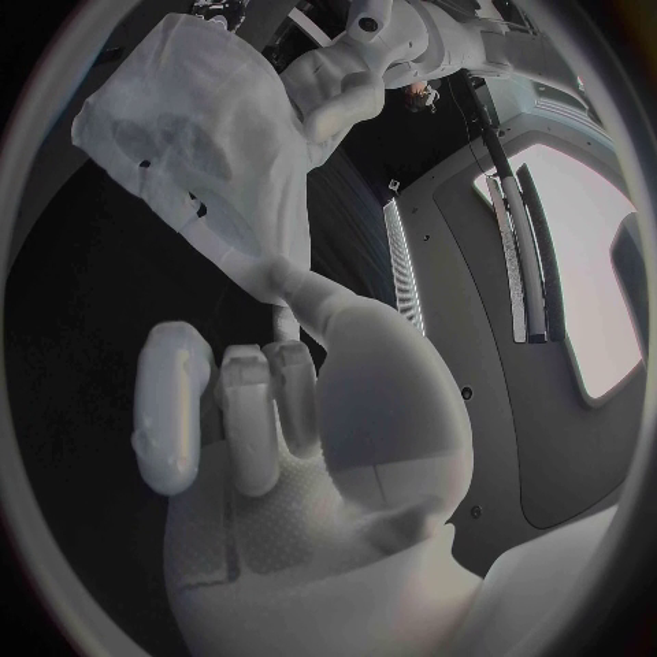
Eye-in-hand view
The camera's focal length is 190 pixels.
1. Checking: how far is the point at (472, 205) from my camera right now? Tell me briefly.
The camera is 1.42 m from the point at (472, 205).
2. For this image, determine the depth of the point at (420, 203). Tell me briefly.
Approximately 2.08 m.
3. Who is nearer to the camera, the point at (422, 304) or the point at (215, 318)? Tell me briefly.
The point at (215, 318) sits closer.
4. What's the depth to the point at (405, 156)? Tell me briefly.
Estimated at 2.14 m.
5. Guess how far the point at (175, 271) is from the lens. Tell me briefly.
0.42 m.
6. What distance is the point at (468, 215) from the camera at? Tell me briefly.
I'd say 1.44 m.
